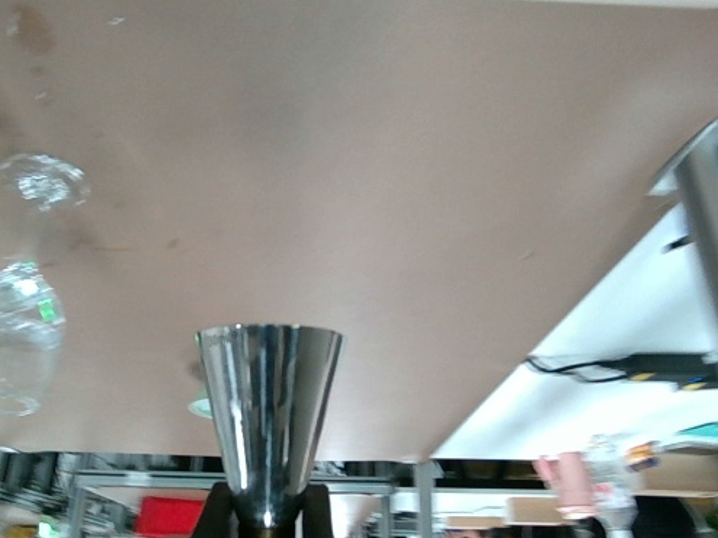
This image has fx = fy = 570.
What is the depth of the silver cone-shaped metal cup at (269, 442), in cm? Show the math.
Physical size ~ 5.2 cm
Edge pixels: (269, 324), (269, 527)
Size in the image = 527 - 324 = 203 px
Depth = focal length * physical size / size in the image = 570 * 5.2 / 203 = 14.6 cm
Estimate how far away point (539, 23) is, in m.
0.329
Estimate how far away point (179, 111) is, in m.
0.400
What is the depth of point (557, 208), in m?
0.491
